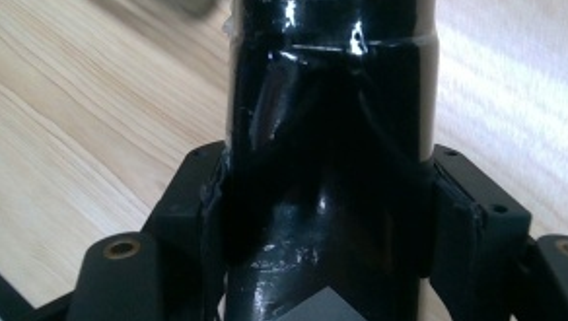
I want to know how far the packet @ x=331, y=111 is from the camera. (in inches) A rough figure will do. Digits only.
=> 3
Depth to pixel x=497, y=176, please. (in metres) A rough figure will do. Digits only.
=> 0.17
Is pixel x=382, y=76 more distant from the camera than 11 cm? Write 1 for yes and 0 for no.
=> 0
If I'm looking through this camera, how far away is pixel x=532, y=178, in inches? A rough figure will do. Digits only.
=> 7
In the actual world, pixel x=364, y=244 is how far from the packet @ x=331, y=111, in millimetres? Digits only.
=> 25
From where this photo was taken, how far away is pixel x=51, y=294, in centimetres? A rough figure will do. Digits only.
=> 23
